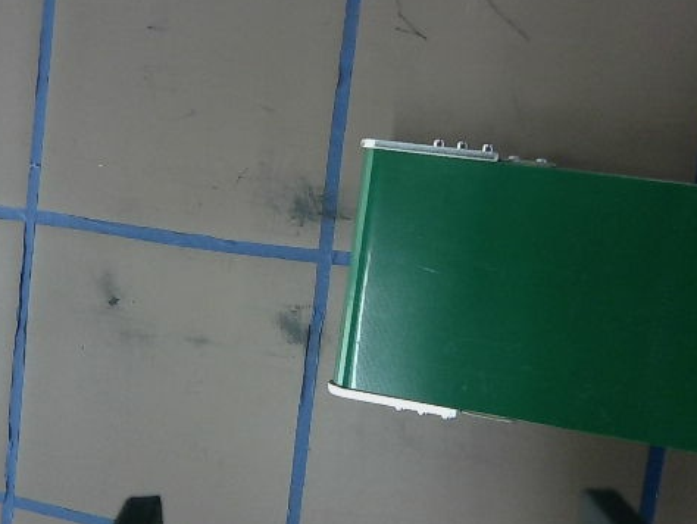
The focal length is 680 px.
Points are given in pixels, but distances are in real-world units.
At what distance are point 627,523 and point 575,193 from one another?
293 mm

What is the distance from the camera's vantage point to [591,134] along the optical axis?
0.46 m

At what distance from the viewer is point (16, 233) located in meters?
0.54

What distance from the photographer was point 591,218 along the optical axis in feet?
1.31

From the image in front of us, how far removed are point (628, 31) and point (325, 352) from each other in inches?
11.80

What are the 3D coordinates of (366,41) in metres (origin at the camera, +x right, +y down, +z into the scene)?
(0.013, -0.156, 0.482)

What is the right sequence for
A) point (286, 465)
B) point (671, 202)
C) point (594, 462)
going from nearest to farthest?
1. point (671, 202)
2. point (594, 462)
3. point (286, 465)

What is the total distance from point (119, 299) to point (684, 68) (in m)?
0.43

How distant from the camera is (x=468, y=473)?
0.49 meters

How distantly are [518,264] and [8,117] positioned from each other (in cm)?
41.1

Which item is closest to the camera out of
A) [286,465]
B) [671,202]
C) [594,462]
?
[671,202]

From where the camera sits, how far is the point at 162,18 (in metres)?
0.51

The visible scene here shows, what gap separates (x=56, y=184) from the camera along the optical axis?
20.85 inches

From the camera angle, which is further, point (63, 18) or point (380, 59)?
point (63, 18)

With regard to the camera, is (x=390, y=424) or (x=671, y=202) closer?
(x=671, y=202)

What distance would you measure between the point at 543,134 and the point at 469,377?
6.87 inches

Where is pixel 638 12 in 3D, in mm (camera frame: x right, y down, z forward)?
(189, -163, 451)

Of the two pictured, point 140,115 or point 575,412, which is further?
point 140,115

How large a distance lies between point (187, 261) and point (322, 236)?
0.11m

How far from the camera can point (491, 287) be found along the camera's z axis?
1.344 feet

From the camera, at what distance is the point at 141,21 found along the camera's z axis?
509 millimetres

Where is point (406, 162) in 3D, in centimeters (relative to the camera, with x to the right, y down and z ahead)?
(3.5, -6.0, 41.2)

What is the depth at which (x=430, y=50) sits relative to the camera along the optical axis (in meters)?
0.47
